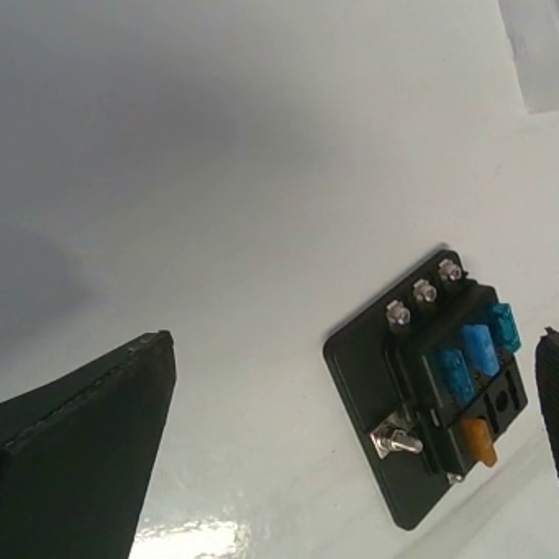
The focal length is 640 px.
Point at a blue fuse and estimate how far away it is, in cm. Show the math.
Position in the image: (479, 346)
Edge pixels: (473, 326), (489, 376)
Size in the image = sqrt((489 - 473)^2 + (376 - 326)^2) = 52 px
True size ≈ 2.0 cm
Depth = focal length * true size / size in the image = 640 * 2.0 / 52 = 24.6 cm
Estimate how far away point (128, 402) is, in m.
0.124
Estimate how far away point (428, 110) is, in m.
0.242
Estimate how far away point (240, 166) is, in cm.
19.0
